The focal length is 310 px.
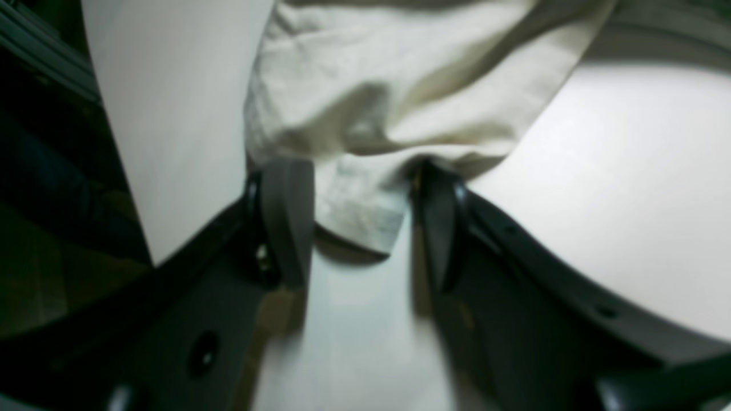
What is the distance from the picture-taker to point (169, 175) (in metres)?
0.18

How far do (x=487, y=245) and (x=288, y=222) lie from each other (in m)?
0.05

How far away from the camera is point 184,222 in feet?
0.55

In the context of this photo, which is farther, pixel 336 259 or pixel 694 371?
pixel 336 259

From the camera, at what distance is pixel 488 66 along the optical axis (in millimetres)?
137

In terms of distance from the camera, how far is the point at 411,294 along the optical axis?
125 millimetres

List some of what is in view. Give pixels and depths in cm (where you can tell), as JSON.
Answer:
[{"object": "t-shirt", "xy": [400, 85], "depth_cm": 12.9}, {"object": "table", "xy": [599, 199]}]

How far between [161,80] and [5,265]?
5.144ft

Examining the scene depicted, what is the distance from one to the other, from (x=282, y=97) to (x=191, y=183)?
0.250ft

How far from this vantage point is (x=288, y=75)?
0.489 ft

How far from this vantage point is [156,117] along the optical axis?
0.20 metres

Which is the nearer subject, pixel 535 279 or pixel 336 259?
pixel 535 279

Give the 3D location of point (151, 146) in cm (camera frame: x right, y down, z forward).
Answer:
(-13.3, -3.7, 19.2)

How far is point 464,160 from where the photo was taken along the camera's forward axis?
12.8 centimetres

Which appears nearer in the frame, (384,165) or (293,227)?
(293,227)

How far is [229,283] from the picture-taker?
75mm

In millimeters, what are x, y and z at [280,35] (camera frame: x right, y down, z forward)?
(-44, -87, 159)

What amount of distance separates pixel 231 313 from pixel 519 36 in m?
0.15
